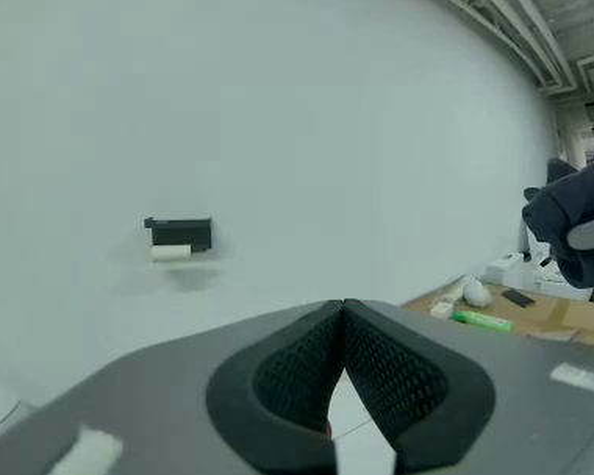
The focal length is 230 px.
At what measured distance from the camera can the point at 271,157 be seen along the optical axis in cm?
71.7

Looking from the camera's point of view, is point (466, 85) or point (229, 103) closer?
point (229, 103)

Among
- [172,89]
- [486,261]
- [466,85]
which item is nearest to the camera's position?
[172,89]

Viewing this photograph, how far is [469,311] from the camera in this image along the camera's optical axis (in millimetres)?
786

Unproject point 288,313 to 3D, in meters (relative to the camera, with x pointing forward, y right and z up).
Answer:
(0.106, -0.004, -0.033)

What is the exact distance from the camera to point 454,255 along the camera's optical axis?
3.630ft

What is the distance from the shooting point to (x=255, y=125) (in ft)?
2.243

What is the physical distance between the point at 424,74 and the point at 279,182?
0.950 m

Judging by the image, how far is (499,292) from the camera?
0.920m

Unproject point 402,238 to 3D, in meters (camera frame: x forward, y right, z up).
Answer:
(0.950, 0.447, -0.015)

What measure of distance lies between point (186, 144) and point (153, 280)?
40.0 cm

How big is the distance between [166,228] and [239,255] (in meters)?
0.231

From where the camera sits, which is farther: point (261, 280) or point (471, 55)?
point (471, 55)

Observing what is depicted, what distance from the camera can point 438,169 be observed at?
3.228 feet

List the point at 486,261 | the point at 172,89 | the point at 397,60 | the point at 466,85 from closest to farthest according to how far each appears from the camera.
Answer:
the point at 172,89, the point at 397,60, the point at 466,85, the point at 486,261

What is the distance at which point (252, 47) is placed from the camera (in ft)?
2.054

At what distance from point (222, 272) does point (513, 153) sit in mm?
2173

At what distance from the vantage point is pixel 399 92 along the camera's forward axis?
2.771 ft

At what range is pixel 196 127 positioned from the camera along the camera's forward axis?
0.631 metres

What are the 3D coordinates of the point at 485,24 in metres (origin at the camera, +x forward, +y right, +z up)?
(0.933, 1.367, 1.556)

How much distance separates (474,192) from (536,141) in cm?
172.3

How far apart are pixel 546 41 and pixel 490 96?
1.266 metres

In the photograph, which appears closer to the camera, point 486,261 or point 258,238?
point 258,238
